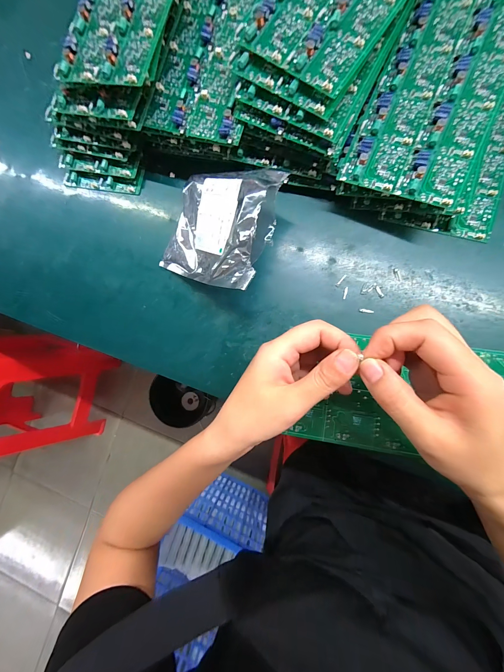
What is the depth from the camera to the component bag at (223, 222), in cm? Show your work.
Edge pixels: (254, 169), (216, 287)
True size across the line of sight ≈ 12.3 cm
Size in the image = sqrt((254 - 216)^2 + (287 - 169)^2) = 124 px
Focal length ≈ 260 px
Distance from the camera = focal length * true size / size in the image = 260 * 12.3 / 124 = 25.8 cm
